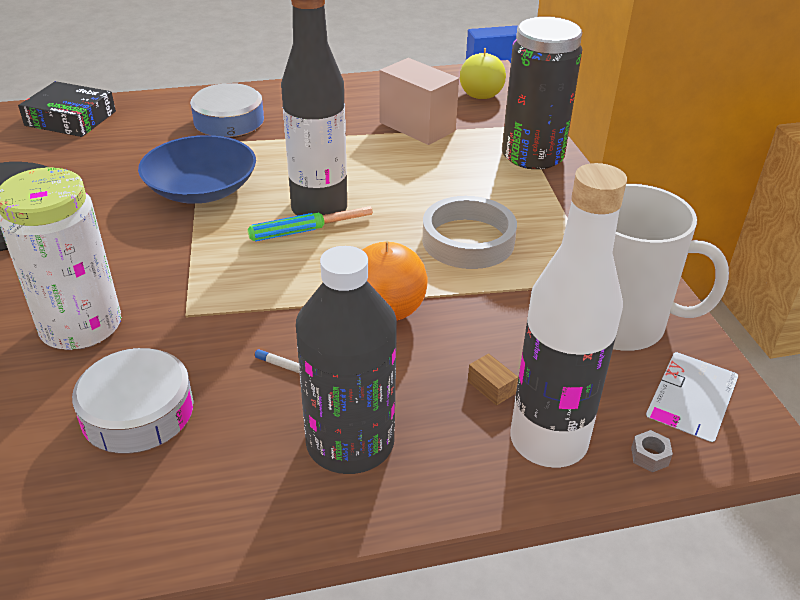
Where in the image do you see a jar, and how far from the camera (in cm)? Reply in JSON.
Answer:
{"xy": [59, 257], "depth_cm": 63.3}

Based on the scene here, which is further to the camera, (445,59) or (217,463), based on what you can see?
(445,59)

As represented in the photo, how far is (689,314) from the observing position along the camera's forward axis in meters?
0.70

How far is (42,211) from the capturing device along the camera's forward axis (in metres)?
0.61

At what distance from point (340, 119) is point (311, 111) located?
1.34 inches

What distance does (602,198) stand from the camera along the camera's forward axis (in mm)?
477

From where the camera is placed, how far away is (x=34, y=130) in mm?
992

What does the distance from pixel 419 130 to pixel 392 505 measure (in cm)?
52.4

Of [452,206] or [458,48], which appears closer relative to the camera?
[452,206]

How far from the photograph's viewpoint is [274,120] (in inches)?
40.22

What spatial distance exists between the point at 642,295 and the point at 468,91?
1.583 ft

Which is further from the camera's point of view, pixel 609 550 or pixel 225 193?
pixel 609 550

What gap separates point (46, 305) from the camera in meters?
0.66

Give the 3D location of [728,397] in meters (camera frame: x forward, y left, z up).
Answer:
(0.666, -0.266, -0.079)

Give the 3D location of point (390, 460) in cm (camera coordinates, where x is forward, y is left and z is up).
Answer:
(61.2, 0.7, -11.9)

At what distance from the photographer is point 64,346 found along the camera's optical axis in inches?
27.07

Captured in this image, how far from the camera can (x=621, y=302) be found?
53.4cm

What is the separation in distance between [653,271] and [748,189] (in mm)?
1406
